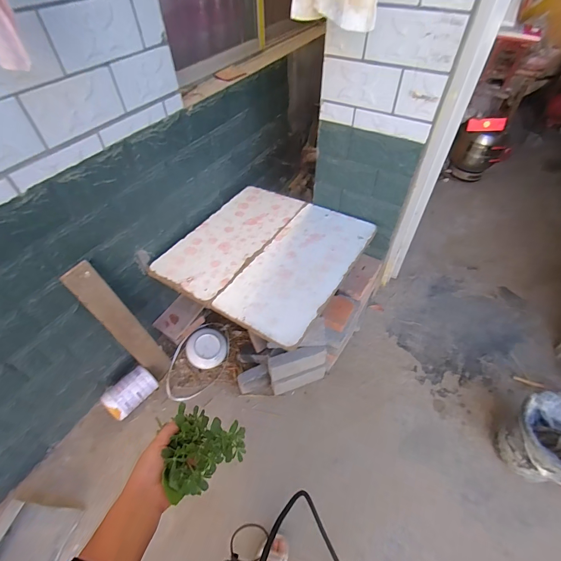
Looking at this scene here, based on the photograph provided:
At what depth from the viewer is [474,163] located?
2.281 metres

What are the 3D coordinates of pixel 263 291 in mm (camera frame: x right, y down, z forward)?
(-58, 39, 1111)

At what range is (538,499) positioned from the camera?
1103 millimetres

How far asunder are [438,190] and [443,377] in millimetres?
1574

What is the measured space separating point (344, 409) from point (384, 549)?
1.500ft

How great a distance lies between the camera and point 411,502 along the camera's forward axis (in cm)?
112.2

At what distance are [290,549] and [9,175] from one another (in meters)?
1.333

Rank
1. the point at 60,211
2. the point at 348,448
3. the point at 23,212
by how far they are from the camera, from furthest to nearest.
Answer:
the point at 348,448 > the point at 60,211 > the point at 23,212

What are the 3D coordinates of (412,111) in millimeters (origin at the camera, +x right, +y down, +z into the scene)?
(422, -542, 1012)

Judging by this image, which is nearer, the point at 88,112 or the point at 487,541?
the point at 88,112

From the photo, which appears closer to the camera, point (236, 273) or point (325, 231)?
point (236, 273)

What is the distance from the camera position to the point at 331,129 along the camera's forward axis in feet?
3.882

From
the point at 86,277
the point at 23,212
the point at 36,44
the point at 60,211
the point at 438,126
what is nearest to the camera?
the point at 36,44

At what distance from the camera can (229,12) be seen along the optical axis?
148.2 cm

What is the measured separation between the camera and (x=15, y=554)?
1.006 m

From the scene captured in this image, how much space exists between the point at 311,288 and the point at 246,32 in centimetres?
123.7

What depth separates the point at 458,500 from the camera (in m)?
1.117

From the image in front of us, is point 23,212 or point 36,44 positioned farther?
point 23,212

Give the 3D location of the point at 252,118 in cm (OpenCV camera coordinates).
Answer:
(-13.3, -76.4, 149.0)

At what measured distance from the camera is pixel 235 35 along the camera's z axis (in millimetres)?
1566

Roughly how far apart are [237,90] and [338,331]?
3.556 ft

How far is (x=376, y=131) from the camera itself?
1118 millimetres

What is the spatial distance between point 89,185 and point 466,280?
1863mm
